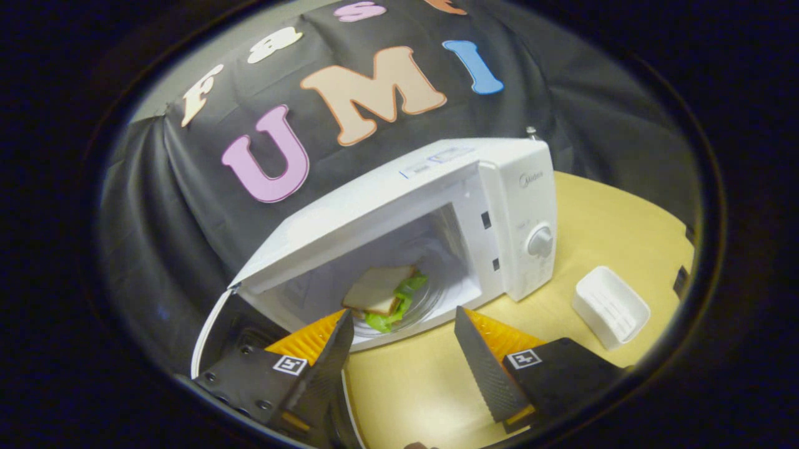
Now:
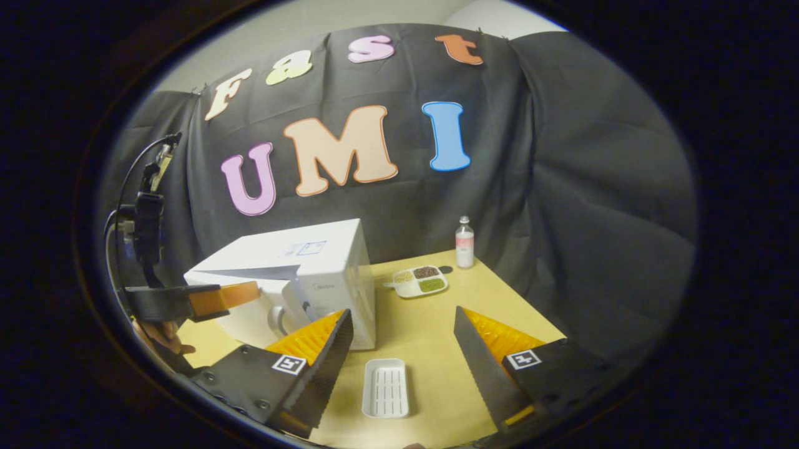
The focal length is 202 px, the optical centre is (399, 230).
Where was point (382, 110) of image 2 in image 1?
[406, 49]
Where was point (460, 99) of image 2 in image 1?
[469, 38]
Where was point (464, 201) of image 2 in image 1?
[513, 119]
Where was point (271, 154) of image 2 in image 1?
[288, 116]
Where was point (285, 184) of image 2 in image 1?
[319, 143]
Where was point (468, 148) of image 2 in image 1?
[497, 75]
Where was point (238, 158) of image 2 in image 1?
[243, 139]
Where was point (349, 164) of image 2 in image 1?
[394, 98]
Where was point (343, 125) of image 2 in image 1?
[371, 65]
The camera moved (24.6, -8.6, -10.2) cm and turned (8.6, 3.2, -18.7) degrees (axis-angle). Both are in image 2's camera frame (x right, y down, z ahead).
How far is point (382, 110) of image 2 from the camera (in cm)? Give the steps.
Same point in image 1: (406, 49)
Lens distortion: too large to triangulate
Depth: about 55.4 cm
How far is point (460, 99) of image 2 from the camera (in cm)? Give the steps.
Same point in image 1: (469, 38)
Lens distortion: too large to triangulate
Depth: about 56.0 cm
